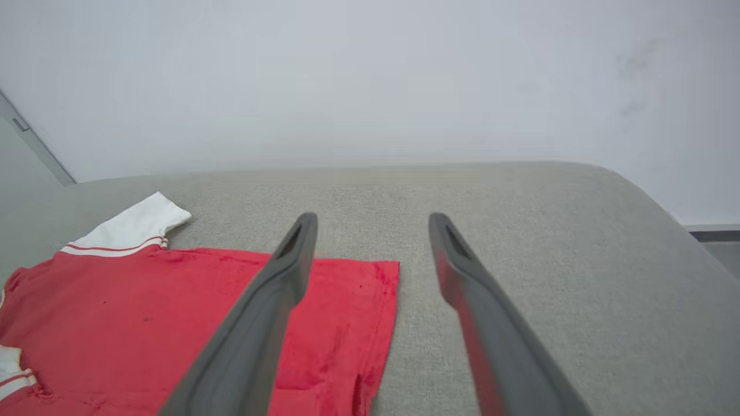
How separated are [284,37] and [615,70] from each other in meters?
0.596

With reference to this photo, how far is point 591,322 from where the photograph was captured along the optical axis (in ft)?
0.745

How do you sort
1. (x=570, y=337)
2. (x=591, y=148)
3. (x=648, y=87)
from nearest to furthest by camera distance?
(x=570, y=337)
(x=648, y=87)
(x=591, y=148)

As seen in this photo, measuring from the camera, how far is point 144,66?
22.61 inches

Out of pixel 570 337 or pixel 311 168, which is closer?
pixel 570 337

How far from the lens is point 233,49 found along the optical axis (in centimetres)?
53.5

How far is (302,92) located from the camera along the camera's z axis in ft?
1.869

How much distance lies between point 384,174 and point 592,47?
16.60 inches

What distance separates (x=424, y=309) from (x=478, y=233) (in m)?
0.116

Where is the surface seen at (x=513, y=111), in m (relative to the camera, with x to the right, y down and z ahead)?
(0.279, -0.182, 0.548)

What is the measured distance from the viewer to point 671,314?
0.741 ft

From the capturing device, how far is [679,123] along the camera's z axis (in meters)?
0.521

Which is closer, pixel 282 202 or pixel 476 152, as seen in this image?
pixel 282 202

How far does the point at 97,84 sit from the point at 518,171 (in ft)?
2.903

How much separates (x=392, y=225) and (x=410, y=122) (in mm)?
320

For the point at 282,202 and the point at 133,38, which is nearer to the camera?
the point at 282,202

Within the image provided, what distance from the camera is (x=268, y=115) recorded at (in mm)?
607

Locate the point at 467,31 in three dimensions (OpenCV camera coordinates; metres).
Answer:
(0.168, -0.296, 0.478)

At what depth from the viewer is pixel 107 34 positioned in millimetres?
543

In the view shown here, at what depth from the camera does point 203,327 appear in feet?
0.821

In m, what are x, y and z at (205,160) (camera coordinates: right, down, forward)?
(-0.405, -0.110, 0.698)

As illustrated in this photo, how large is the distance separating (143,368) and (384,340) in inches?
8.03

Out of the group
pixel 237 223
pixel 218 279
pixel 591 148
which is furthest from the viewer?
pixel 591 148
